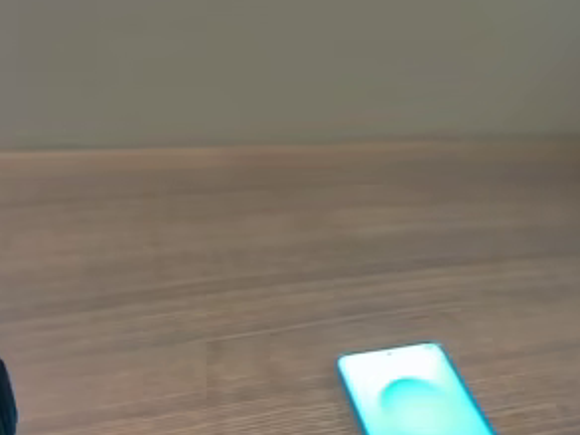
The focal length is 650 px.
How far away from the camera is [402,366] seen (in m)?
0.394

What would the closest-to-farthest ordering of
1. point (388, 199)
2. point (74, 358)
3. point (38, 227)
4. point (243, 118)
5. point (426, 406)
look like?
point (426, 406) → point (74, 358) → point (38, 227) → point (388, 199) → point (243, 118)

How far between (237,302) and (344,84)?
0.977 feet

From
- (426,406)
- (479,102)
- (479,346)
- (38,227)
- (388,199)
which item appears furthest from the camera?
(479,102)

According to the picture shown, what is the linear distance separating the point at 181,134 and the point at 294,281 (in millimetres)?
239

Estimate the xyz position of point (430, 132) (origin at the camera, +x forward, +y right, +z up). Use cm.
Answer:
(70.9, 15.7, 9.6)

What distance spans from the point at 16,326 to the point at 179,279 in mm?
106

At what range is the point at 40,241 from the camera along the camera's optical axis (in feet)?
1.605

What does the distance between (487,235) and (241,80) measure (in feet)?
0.900

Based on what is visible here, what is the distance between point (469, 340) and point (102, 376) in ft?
0.755

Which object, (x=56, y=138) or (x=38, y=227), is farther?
(x=56, y=138)

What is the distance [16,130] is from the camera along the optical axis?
0.598 meters

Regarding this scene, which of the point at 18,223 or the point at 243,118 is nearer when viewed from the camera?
the point at 18,223

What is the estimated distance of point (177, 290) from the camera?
0.452 meters

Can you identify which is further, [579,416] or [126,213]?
[126,213]

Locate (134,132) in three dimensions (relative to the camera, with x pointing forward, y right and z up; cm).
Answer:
(62.6, -14.9, 8.3)

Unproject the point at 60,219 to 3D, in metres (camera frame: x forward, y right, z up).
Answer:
(0.517, -0.178, 0.000)

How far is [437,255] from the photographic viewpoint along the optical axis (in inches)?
20.14

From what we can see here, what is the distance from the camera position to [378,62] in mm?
647

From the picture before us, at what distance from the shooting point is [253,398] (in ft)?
1.232

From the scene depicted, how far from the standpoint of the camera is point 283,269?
1.579ft

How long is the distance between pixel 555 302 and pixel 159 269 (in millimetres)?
289

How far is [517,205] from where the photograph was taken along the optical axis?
1.950 feet
